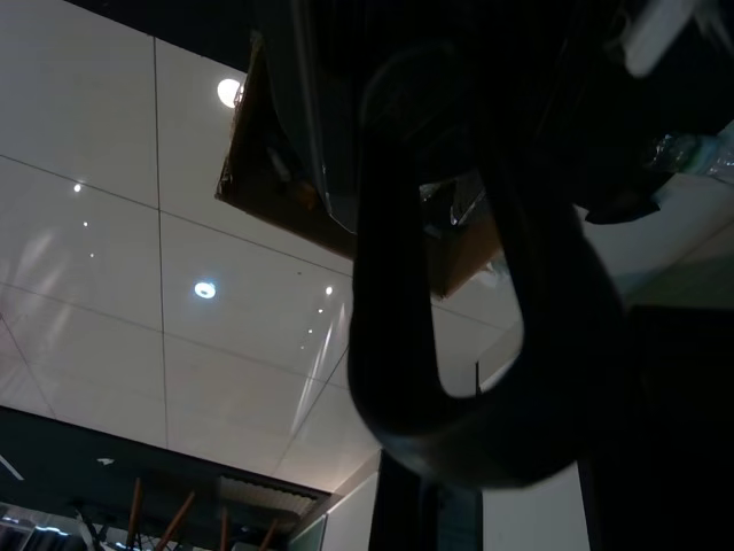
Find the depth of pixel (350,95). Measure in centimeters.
roughly 6.1 centimeters

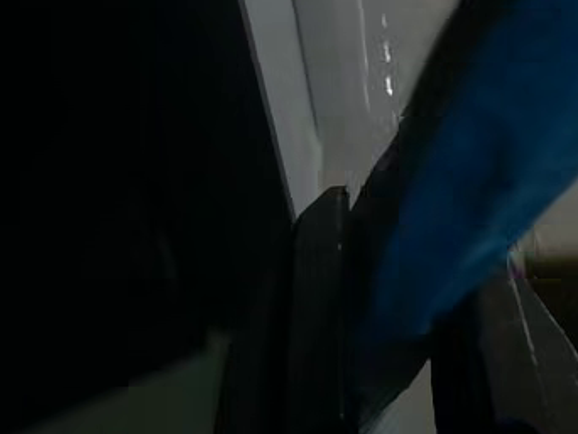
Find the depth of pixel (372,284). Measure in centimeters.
roughly 7.3 centimeters

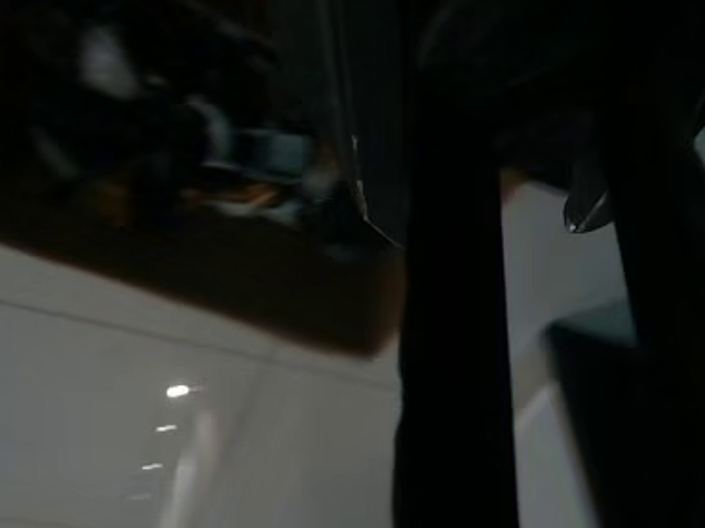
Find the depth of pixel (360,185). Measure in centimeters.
roughly 7.4 centimeters

